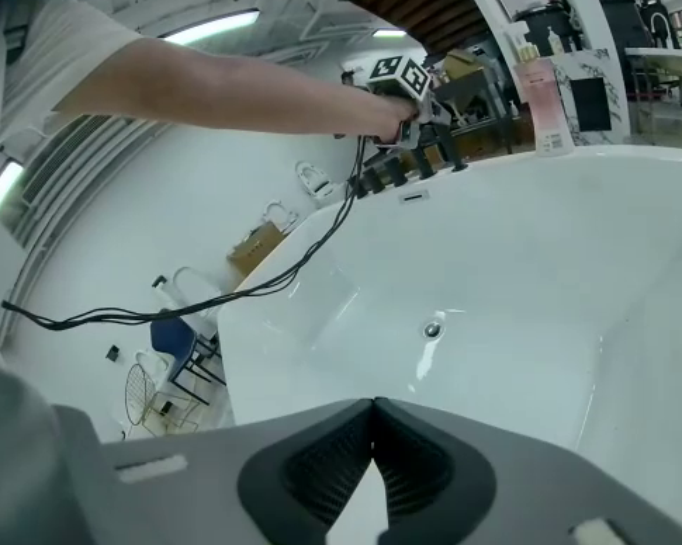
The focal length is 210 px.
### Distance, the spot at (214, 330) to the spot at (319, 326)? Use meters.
Approximately 2.39 m.

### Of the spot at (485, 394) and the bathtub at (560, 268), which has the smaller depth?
The bathtub at (560, 268).

